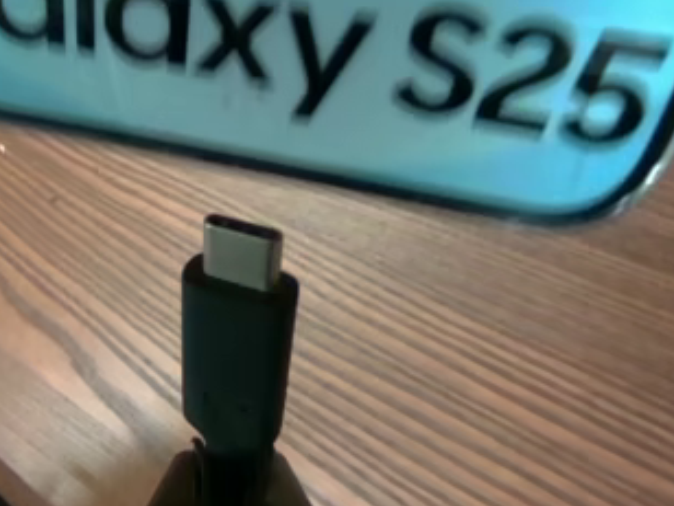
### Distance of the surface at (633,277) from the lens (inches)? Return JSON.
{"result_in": 11.6}

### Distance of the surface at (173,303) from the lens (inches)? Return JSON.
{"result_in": 15.2}

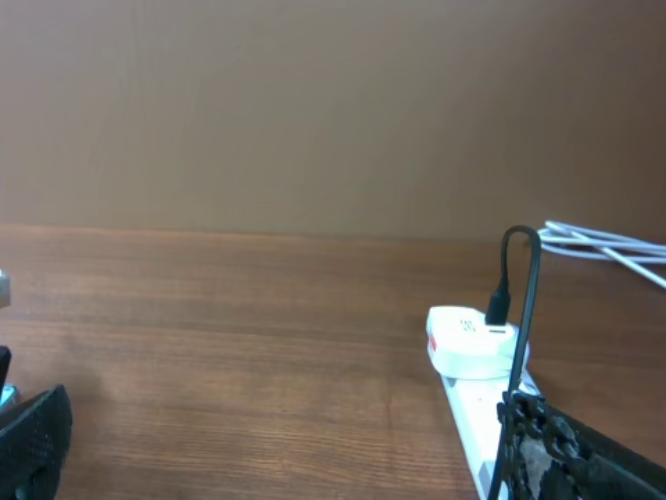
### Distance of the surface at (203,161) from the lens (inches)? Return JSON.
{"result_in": 23.6}

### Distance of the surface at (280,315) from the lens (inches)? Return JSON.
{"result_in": 18.1}

